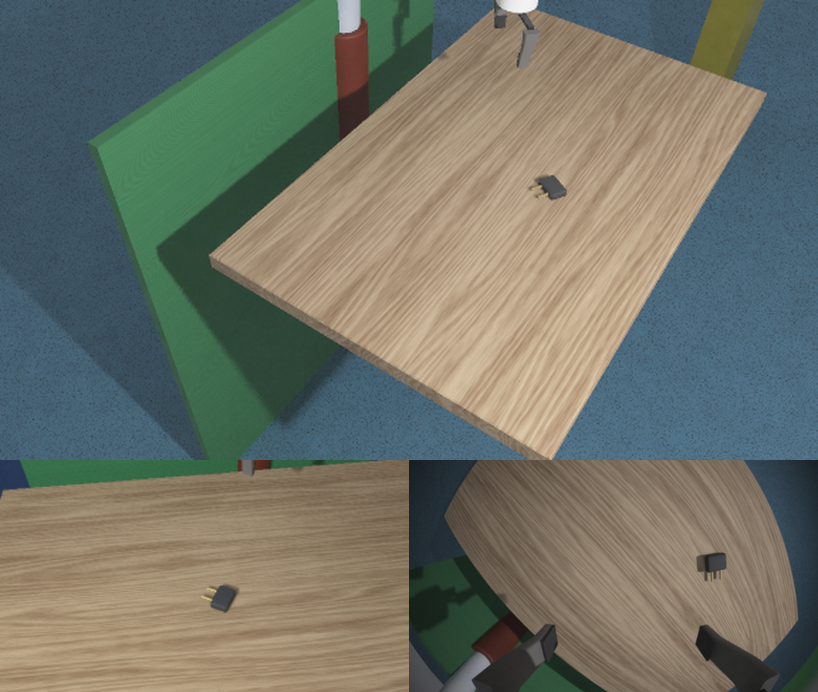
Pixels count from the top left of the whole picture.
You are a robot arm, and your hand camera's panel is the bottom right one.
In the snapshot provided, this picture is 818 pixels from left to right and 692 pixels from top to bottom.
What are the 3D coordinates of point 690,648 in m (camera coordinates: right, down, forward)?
(0.157, 0.149, 0.304)

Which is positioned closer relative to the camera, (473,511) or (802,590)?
(473,511)

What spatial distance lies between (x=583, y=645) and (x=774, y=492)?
207.2 cm

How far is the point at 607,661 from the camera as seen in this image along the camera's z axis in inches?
12.10

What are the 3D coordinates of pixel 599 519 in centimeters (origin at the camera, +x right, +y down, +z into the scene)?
(-2.0, -8.5, 24.6)

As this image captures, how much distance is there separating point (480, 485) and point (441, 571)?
11.96 inches

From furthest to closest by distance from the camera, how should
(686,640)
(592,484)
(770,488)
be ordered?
(770,488) → (686,640) → (592,484)

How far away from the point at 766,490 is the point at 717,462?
5.412 ft

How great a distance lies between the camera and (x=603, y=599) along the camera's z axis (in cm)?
27.6

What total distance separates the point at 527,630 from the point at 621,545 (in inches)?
17.33

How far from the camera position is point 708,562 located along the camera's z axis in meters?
0.250

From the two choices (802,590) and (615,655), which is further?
(802,590)

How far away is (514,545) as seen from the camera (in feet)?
0.832

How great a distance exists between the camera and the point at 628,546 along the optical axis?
0.841ft

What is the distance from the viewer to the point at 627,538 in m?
0.253

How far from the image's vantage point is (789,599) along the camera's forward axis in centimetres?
28.4

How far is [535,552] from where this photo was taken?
0.257 metres
